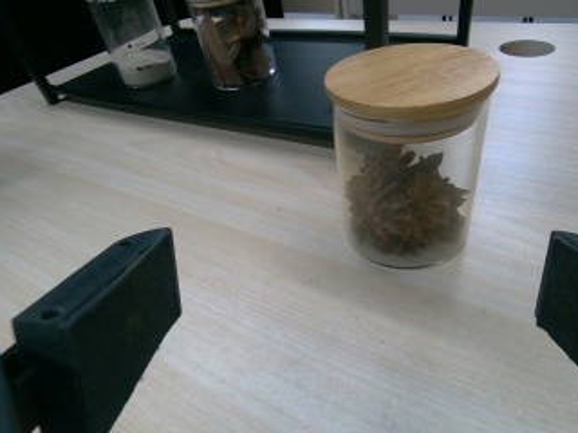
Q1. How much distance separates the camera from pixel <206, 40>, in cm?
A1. 34.5 cm.

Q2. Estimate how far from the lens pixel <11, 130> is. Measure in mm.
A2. 408 mm.

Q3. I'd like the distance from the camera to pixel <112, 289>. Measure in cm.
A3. 6.9 cm.

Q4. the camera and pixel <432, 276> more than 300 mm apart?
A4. No.

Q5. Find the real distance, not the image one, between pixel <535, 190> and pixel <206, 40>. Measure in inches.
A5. 11.2 in.

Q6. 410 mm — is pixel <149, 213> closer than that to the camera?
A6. Yes.

